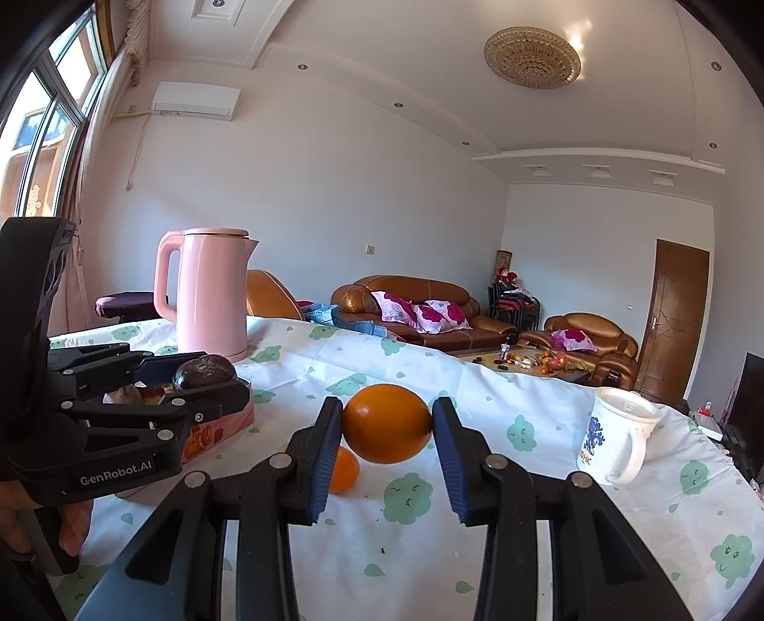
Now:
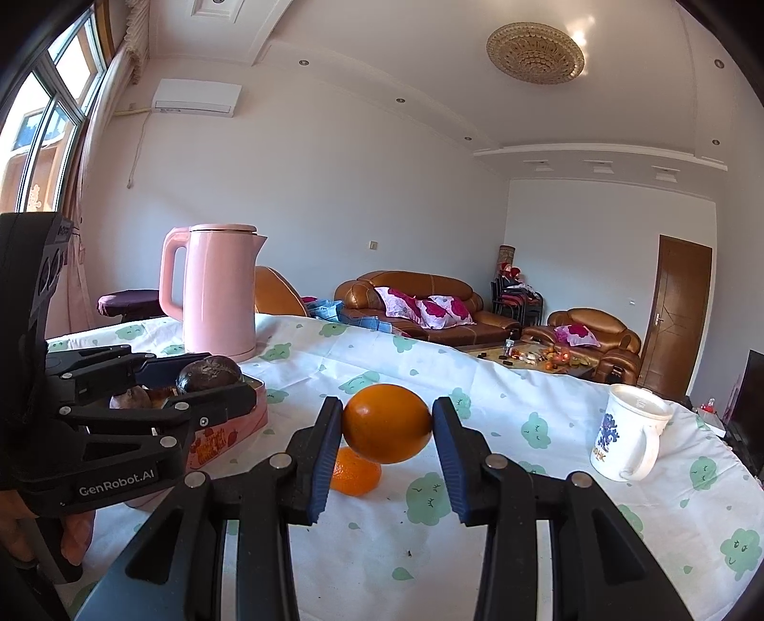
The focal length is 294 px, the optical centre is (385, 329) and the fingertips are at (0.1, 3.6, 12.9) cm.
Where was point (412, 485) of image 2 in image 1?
[391, 485]
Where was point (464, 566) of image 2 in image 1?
[438, 565]
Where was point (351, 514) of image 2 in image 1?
[328, 510]
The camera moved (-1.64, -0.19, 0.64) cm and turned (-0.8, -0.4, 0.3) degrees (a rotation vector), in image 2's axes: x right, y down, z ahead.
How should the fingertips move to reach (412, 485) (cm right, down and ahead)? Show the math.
Match in image 1: (391, 485)
Lens distortion: too large to triangulate
Depth by eye ~ 23.8 cm
Right of the camera ~ 2.5 cm
Down from the camera ~ 14.1 cm
Offset = (right, down, depth) - fingertips = (2.5, 14.1, 23.8) - (0.1, 3.6, 12.9) = (2.4, 10.5, 10.9) cm
Would the fingertips close on that exact spot? no
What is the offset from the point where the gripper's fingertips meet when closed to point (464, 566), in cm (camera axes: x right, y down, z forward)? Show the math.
Match in image 1: (438, 565)
Lens distortion: too large to triangulate
Depth by eye ~ 15.0 cm
Right of the camera ~ 5.5 cm
Down from the camera ~ 16.6 cm
Offset = (right, down, depth) - fingertips = (5.5, 16.6, 15.0) - (0.1, 3.6, 12.9) = (5.4, 13.0, 2.1) cm
Would the fingertips close on that exact spot? no
